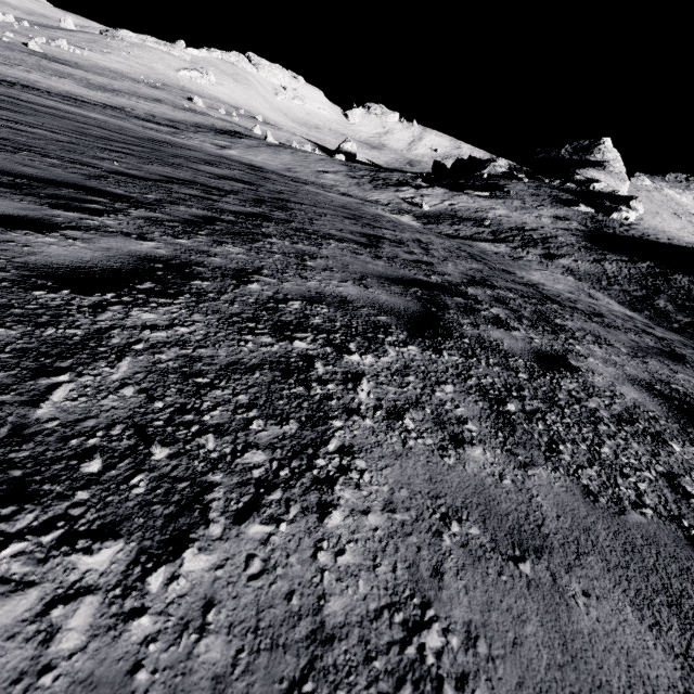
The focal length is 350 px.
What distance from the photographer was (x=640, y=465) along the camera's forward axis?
1.71m

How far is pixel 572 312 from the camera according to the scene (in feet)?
21.0

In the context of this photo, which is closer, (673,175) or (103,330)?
(103,330)

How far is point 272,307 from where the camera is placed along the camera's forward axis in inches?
86.9

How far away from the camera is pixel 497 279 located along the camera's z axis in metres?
7.91

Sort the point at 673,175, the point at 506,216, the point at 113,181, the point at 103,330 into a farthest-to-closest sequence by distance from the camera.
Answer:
the point at 673,175, the point at 506,216, the point at 113,181, the point at 103,330

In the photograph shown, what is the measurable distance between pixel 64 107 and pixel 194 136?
10.4m

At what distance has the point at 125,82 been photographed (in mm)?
57219

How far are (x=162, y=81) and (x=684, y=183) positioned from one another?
353 feet

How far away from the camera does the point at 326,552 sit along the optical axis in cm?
82

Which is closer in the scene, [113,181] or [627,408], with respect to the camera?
[627,408]

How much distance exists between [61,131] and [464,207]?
26.5 meters

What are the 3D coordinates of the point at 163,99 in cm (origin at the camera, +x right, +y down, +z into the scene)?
(-2814, -3793, 5312)

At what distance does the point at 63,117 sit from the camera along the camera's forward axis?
1356 centimetres

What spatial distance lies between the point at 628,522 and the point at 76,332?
86.7 inches

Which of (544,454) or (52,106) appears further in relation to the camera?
(52,106)

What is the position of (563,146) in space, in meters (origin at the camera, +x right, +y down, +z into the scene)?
(39.65, -36.67, 63.59)

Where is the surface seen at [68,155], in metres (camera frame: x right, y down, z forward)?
(-4.71, -3.24, 5.87)

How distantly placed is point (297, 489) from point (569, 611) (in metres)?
0.75

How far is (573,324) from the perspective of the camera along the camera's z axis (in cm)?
513

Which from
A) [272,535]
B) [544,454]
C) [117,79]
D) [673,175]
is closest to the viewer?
[272,535]

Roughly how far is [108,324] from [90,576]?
43.7 inches

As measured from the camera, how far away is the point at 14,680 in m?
0.50
